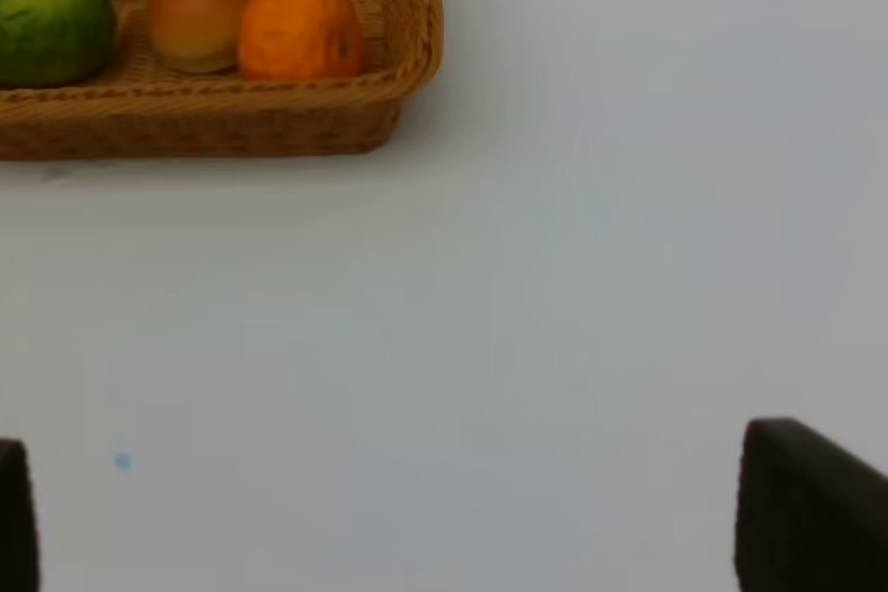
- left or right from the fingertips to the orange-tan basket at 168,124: left
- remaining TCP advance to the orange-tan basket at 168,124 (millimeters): 423
